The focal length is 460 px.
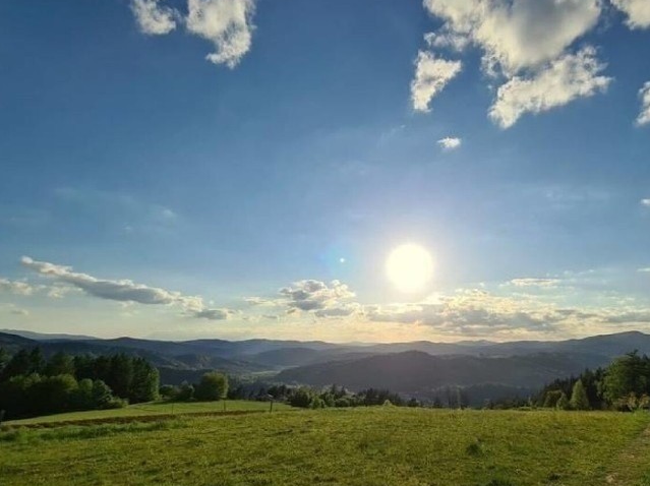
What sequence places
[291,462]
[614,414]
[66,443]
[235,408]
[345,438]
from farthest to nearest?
[235,408], [614,414], [66,443], [345,438], [291,462]

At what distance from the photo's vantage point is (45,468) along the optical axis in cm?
2772

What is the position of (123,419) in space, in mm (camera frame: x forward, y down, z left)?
(57403, 21995, 24413)

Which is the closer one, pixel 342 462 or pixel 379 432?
pixel 342 462

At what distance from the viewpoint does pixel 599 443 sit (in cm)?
2716

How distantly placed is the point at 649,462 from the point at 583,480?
21.3 ft

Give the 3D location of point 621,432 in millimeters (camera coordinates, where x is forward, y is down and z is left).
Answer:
(32197, 14683, -22701)

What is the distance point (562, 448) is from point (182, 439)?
26744mm

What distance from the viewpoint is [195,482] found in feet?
69.4

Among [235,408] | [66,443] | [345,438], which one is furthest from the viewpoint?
[235,408]

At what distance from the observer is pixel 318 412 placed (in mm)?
57771

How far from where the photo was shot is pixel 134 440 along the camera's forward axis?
3612 cm

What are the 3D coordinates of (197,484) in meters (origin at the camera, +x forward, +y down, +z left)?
(20.73, 11.07, 5.69)

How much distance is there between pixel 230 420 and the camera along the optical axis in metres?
48.3

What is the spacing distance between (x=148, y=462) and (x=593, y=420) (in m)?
37.3

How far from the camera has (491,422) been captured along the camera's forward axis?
38710 millimetres

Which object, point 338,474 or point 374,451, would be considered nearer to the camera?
point 338,474

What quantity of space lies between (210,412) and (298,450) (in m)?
45.3

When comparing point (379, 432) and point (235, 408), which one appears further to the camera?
point (235, 408)

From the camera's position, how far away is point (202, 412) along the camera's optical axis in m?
69.0

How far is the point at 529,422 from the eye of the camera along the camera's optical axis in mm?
37561

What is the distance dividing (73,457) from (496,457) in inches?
1048

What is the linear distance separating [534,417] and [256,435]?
26.6 m
